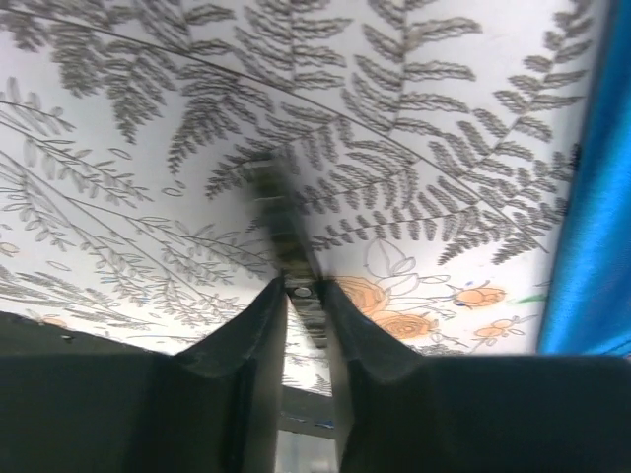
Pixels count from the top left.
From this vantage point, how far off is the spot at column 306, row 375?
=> 9.6 in.
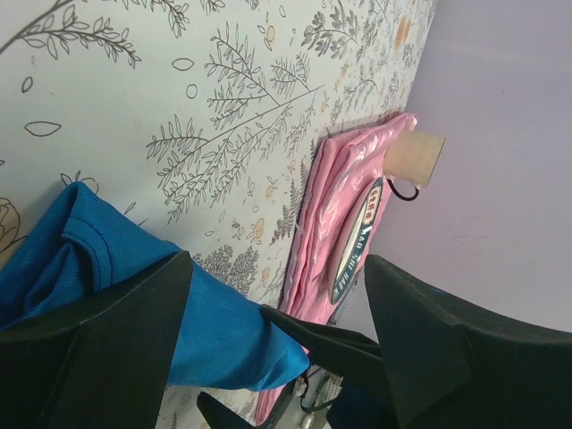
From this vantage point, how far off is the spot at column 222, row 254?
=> 8.1 in.
